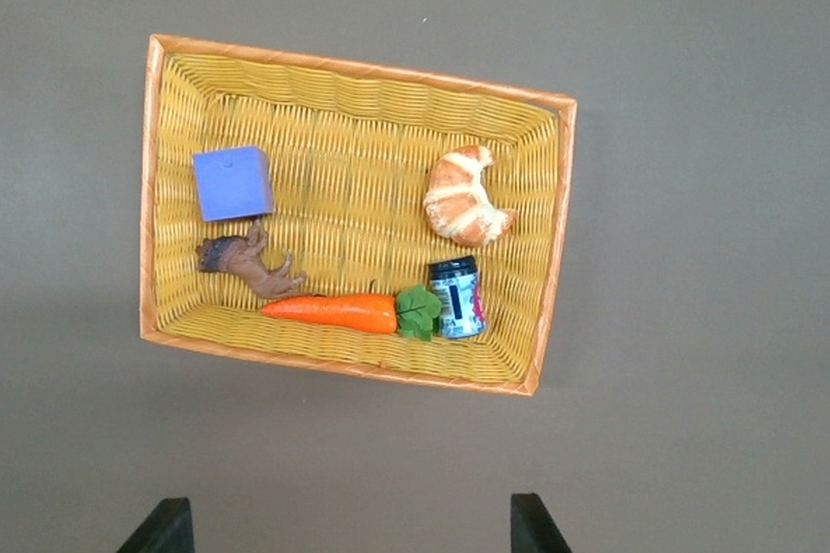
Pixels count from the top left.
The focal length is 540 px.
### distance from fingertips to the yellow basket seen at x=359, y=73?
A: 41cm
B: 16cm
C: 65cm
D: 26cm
A

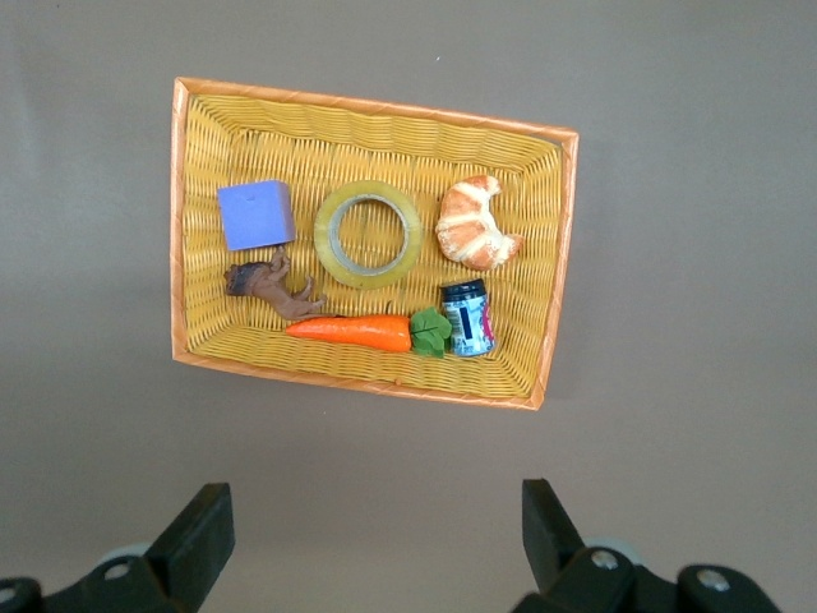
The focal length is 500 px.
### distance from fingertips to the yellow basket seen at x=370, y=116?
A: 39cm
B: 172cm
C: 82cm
A

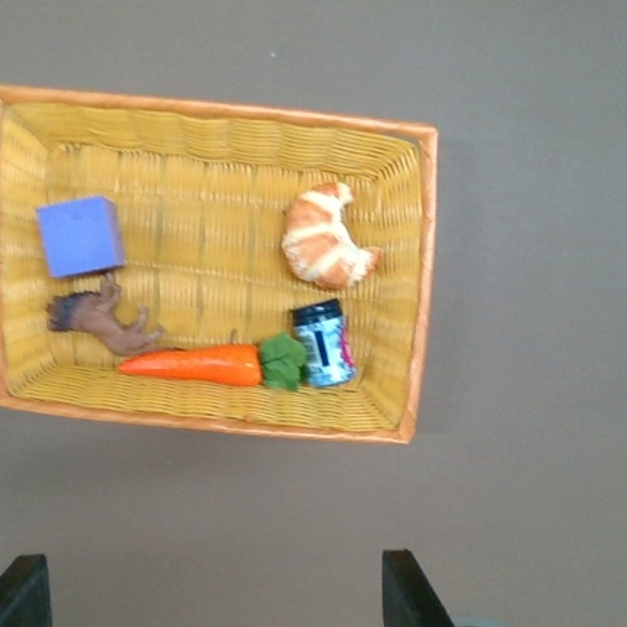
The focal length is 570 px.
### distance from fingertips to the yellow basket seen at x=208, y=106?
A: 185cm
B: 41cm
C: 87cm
B

